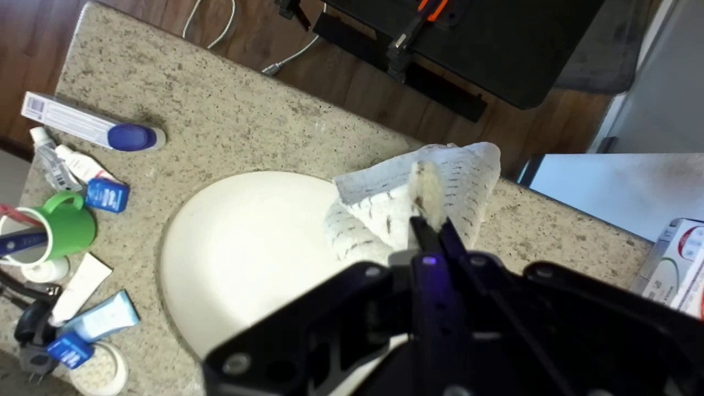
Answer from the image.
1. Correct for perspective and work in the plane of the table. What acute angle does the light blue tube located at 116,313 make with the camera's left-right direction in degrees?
30
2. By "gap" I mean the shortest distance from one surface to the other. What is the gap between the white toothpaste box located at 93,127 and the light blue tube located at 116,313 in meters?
0.216
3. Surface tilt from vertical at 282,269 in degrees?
88
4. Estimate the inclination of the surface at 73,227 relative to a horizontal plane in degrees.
89
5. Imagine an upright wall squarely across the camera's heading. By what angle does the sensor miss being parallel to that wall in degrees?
80
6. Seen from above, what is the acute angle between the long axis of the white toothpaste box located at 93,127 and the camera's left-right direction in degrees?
20
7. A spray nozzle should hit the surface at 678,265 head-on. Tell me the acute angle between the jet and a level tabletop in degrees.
6
